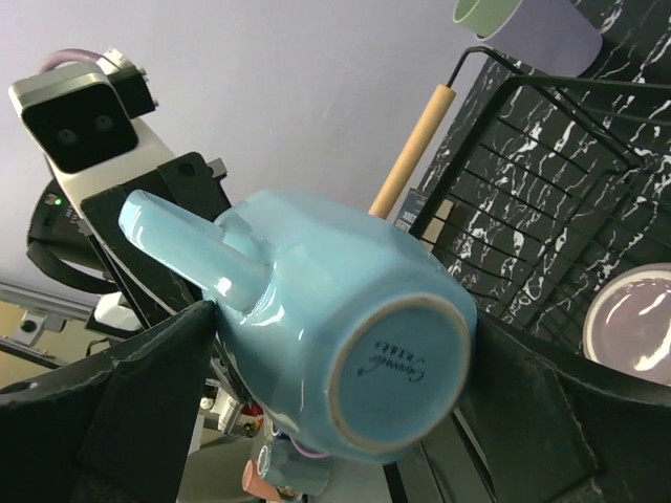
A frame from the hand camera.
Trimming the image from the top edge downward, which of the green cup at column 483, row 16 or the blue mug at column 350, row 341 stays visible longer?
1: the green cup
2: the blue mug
2
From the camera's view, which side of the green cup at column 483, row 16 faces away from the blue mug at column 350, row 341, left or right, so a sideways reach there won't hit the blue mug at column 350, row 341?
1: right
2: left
1
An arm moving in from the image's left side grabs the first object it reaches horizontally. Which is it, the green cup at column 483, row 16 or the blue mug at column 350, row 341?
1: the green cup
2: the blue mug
2
